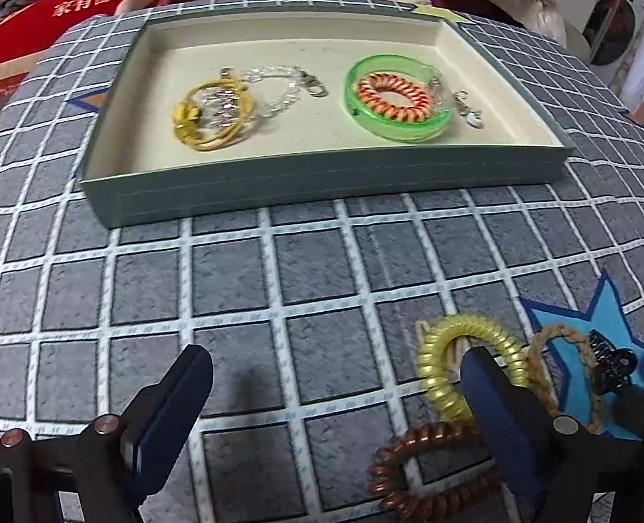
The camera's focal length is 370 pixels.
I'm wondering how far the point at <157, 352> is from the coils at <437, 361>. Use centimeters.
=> around 11.3 cm
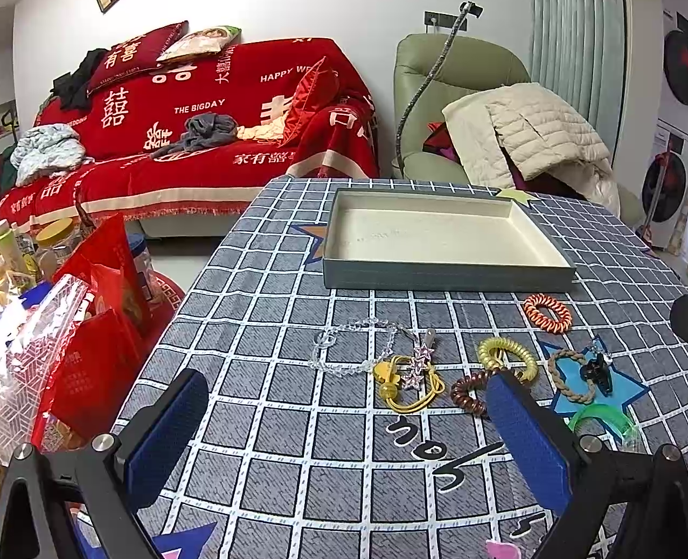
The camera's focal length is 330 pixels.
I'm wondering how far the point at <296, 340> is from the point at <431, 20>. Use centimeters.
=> around 200.3 cm
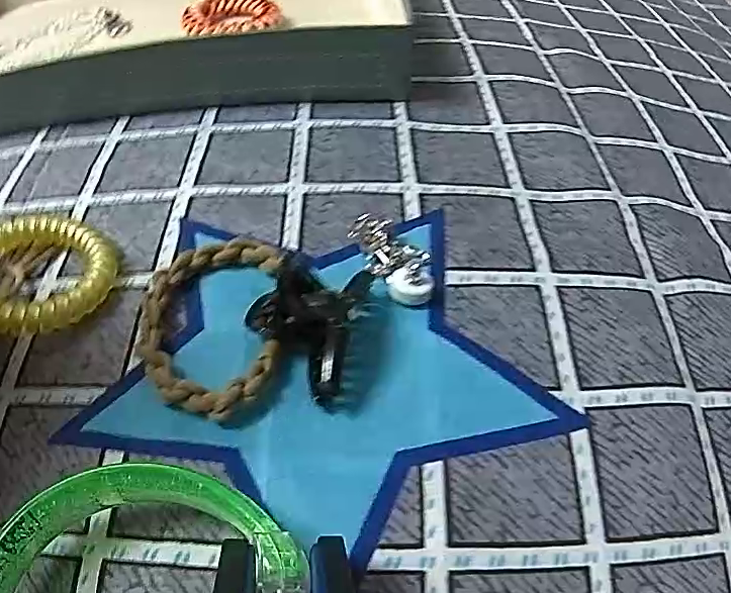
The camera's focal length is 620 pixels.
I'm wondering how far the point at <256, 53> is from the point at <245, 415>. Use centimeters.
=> around 15.5 cm
